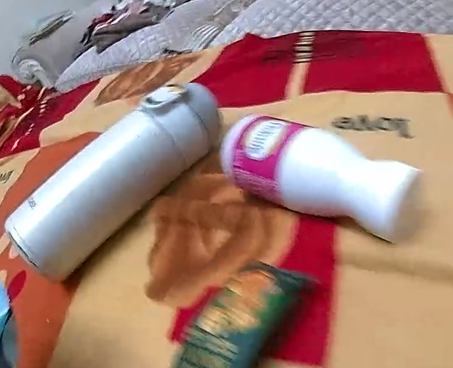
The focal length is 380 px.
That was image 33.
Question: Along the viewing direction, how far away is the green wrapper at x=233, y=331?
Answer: around 5.9 in

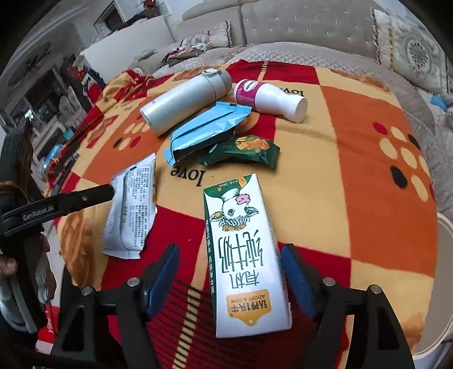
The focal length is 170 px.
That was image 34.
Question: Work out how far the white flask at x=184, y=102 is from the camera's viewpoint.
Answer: around 9.8 in

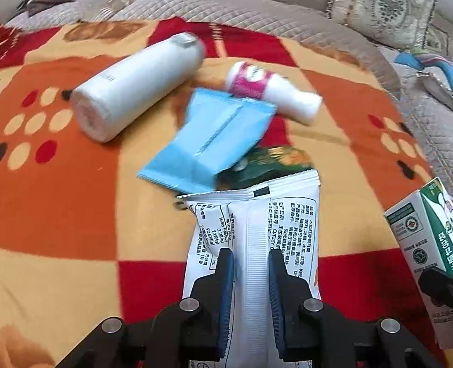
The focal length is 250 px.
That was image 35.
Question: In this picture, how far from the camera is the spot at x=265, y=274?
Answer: around 4.5 in

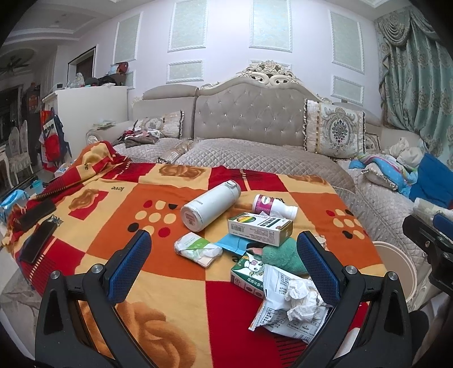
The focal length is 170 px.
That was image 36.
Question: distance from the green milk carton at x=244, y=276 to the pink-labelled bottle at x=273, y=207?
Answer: around 7.9 in

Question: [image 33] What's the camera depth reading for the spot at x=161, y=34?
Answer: around 46.9 in

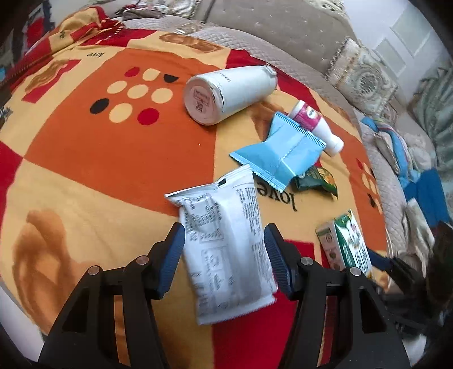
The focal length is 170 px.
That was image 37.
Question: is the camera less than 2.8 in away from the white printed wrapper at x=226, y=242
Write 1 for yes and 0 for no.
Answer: 0

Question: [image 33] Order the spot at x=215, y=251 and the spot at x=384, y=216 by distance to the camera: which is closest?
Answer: the spot at x=384, y=216

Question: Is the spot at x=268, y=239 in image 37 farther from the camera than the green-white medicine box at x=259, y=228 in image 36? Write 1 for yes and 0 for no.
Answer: 0

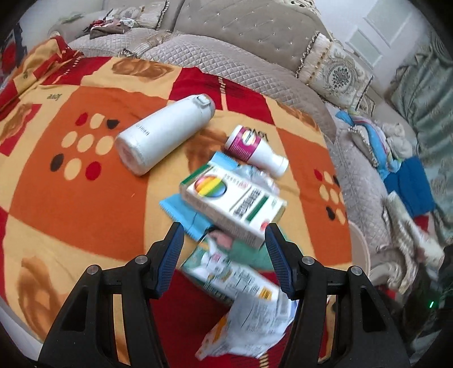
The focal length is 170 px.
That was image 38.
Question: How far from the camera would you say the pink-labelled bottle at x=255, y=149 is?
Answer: around 10.6 in

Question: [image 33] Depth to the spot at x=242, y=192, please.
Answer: around 9.8 in

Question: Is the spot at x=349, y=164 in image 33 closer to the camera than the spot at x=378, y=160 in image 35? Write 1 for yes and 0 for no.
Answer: 1

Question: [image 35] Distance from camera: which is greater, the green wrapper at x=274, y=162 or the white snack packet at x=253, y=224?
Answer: the green wrapper

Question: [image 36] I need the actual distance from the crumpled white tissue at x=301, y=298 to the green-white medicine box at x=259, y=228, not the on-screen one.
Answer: around 5.0 in

